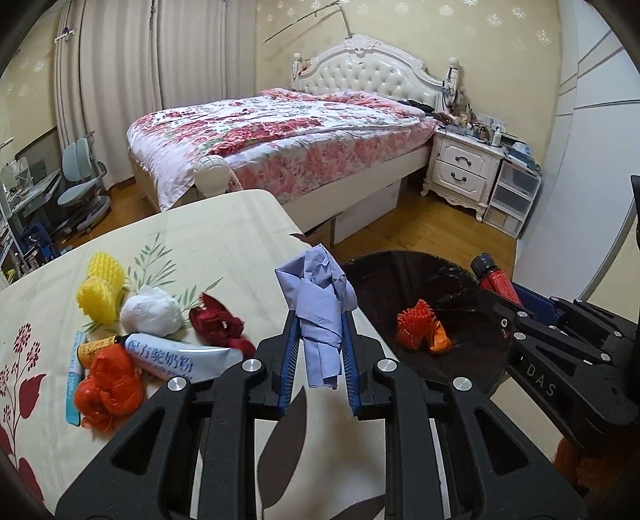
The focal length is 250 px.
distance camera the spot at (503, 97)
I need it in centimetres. The camera is 125.7 centimetres from the spot at (503, 97).
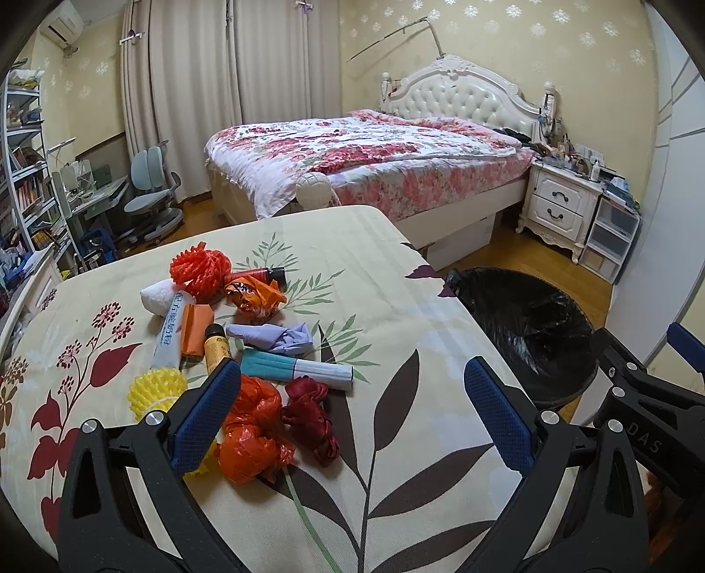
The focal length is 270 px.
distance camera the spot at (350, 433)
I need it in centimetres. The camera is 16.8 centimetres from the spot at (350, 433).
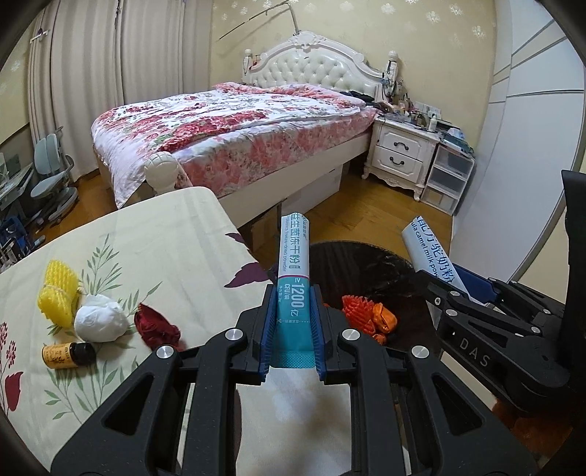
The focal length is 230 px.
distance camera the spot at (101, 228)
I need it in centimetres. The camera is 25.9 centimetres from the spot at (101, 228).
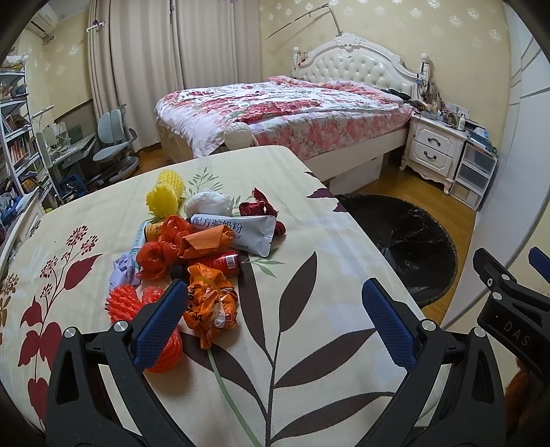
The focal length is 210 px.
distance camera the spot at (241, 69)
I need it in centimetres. The camera is 256.7 centimetres from the spot at (241, 69).
